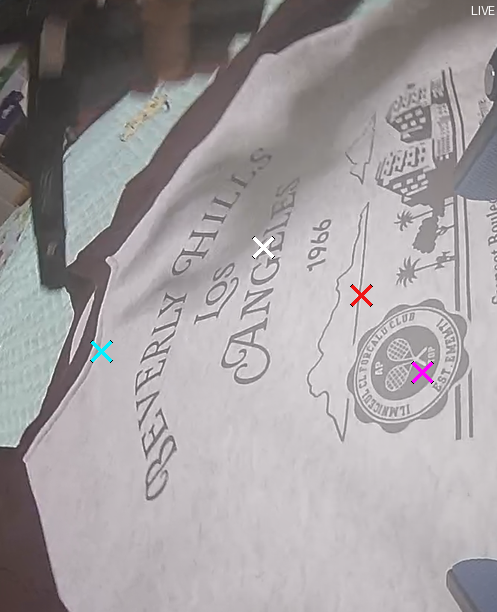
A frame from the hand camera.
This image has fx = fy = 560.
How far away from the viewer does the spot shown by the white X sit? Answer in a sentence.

That's 11.3 inches.

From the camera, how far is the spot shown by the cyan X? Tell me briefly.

Close to 14.1 inches.

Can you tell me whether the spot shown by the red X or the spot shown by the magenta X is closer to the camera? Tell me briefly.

Looks like the spot shown by the magenta X.

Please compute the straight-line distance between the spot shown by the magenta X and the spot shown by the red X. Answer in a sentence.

That's roughly 2.0 inches.

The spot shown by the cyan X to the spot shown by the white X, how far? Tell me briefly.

Around 5.4 inches, point to point.

